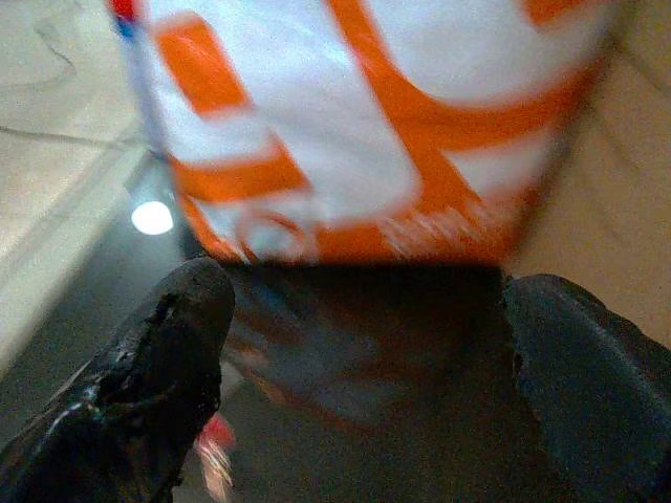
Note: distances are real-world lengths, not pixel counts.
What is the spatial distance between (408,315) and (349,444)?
107 millimetres

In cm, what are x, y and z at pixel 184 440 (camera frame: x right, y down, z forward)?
(-2.6, 3.4, 7.3)

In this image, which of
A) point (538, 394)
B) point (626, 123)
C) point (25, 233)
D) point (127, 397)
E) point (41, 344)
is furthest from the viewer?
point (25, 233)

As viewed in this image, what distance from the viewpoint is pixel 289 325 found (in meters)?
0.309

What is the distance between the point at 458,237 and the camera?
312mm

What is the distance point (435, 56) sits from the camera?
226 mm

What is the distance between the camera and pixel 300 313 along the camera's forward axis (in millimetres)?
317

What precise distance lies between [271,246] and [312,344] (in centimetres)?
8.3

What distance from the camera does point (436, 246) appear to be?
1.046 feet

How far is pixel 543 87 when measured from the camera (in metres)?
0.239

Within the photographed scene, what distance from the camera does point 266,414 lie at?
260 millimetres

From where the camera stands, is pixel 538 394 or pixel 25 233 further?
pixel 25 233

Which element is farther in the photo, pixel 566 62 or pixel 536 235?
pixel 536 235

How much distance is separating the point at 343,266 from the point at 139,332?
11.30 inches

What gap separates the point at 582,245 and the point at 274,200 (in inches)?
7.83

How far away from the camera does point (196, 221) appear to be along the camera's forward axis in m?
0.342

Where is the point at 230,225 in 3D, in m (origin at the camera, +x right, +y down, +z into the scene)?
(-0.080, -0.016, 0.326)

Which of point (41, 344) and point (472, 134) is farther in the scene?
point (41, 344)

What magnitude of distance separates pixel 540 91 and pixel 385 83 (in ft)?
0.293

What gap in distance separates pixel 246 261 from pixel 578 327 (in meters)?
0.296

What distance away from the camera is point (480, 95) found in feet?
0.780

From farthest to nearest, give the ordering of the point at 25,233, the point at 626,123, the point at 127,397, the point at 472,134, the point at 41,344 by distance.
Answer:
the point at 25,233 > the point at 41,344 > the point at 472,134 > the point at 626,123 > the point at 127,397

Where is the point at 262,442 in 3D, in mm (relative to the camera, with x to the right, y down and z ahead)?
(-42, 115, 247)
